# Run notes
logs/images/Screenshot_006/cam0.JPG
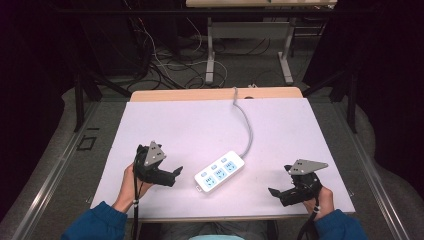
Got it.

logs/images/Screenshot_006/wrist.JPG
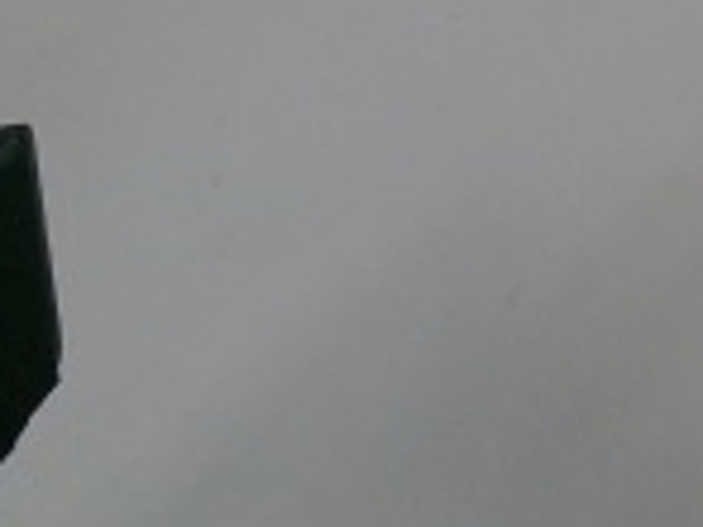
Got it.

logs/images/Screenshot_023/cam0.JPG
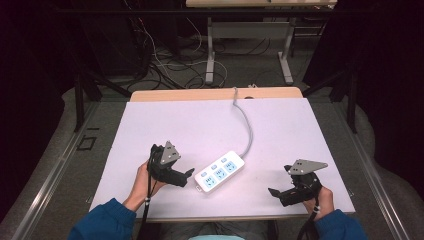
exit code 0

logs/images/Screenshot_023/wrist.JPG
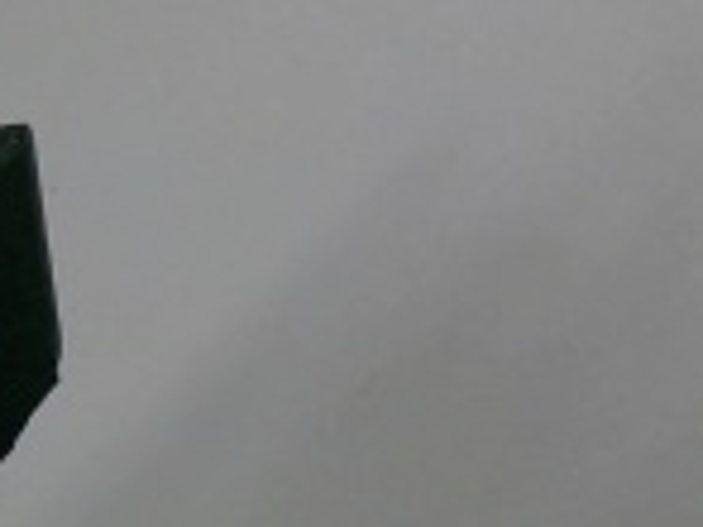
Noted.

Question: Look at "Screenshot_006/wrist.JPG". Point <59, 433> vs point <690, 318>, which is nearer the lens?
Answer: point <690, 318>

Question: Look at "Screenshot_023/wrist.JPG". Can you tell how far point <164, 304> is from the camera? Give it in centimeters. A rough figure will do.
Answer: 22

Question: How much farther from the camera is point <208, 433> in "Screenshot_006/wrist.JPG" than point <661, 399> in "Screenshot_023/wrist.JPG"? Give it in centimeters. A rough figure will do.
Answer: 4

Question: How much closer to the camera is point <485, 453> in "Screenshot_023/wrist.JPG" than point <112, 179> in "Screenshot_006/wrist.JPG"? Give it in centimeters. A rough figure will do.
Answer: 8

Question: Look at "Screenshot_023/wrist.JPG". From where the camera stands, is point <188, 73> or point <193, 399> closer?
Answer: point <193, 399>

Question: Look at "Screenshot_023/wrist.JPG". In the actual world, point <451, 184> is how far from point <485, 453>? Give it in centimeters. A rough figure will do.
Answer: 6

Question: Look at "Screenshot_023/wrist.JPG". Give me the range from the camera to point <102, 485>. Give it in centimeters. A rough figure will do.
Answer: 21

